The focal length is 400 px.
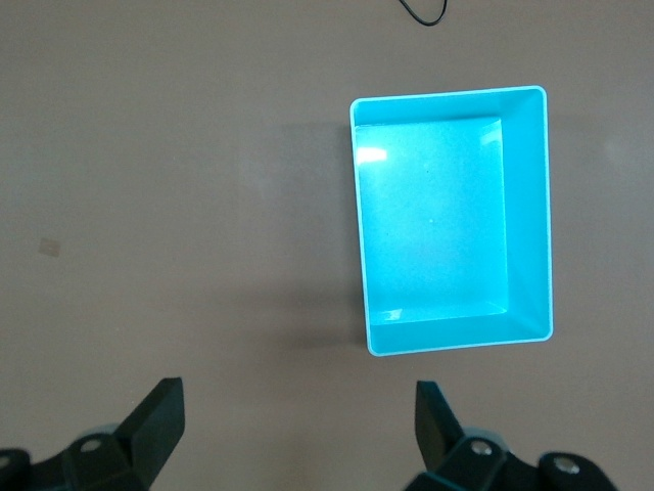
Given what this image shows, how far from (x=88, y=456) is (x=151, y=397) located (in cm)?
3.2

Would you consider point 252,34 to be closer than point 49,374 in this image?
Yes

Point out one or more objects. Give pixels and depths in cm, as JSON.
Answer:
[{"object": "box", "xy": [526, 219], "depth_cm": 53.9}]

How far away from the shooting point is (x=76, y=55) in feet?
1.827

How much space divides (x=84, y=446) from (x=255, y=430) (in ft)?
1.836

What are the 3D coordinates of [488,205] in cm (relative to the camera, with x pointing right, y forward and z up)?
(23.9, 59.1, 6.3)

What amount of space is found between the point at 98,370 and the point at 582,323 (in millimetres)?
750

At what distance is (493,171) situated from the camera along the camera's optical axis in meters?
0.587

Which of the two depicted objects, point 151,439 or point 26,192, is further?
point 26,192

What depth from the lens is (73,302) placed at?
23.15 inches

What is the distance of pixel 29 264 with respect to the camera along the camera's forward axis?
0.581m

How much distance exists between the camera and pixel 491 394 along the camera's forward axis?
61.6cm

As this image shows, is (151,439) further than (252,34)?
No

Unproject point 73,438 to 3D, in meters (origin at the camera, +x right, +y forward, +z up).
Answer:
(-0.397, 0.606, -0.296)

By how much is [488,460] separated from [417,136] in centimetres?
53.3

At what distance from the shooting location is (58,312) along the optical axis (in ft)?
1.931

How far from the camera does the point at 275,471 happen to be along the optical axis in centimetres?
61.9

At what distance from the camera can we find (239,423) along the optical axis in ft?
2.004
